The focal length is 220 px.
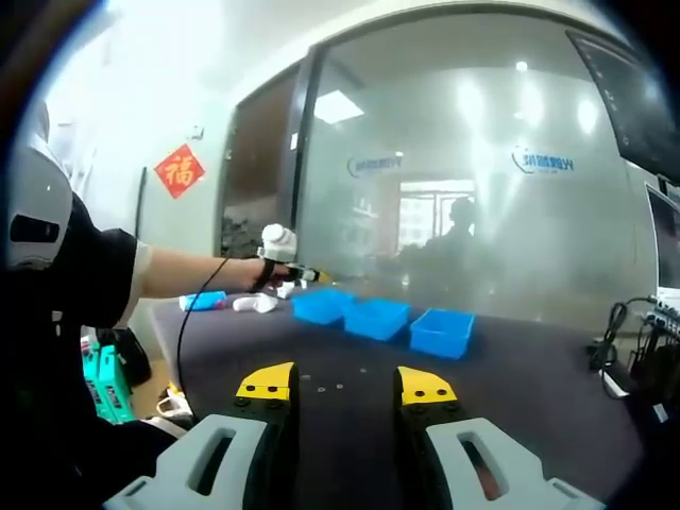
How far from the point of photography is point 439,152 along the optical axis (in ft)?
2.242

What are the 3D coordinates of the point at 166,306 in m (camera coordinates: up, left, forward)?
(-0.134, 0.564, 0.505)

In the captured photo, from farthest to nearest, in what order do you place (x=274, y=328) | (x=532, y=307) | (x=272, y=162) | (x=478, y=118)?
(x=272, y=162) > (x=478, y=118) > (x=532, y=307) > (x=274, y=328)

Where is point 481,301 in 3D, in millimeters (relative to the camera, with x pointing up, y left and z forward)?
(-127, -424, 640)

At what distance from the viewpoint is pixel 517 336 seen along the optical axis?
1.454 ft

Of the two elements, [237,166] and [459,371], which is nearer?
[459,371]

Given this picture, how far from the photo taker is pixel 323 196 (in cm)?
97.5

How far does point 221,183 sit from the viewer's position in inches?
60.84

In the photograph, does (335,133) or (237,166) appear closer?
(335,133)

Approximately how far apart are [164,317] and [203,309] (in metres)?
0.128

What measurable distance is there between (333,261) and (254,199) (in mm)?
866

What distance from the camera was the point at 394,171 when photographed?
783mm

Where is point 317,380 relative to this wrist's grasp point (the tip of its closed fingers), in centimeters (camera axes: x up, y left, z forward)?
(-12.2, 6.3, 17.4)

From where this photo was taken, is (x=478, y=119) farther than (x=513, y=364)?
Yes

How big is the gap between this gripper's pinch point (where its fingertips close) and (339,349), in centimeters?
31.5

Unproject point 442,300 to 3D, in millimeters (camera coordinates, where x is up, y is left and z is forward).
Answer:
(-128, -309, 716)

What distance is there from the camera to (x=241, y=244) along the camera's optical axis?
1571 mm

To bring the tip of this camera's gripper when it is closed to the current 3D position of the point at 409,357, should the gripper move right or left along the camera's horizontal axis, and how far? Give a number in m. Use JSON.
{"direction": "right", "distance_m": 0.098}

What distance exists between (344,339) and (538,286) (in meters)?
0.613

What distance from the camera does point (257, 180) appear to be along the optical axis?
138.1cm

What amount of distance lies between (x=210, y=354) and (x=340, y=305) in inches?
13.83

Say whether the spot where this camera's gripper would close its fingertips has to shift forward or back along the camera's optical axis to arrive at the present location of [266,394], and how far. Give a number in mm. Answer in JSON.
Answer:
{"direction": "back", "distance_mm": 53}

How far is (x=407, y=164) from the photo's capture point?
75.4 centimetres

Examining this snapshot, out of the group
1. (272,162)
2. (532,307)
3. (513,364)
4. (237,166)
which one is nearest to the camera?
(513,364)

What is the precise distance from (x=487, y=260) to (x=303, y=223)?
0.805 meters

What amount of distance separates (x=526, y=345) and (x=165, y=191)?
209.8 centimetres

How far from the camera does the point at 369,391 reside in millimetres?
283
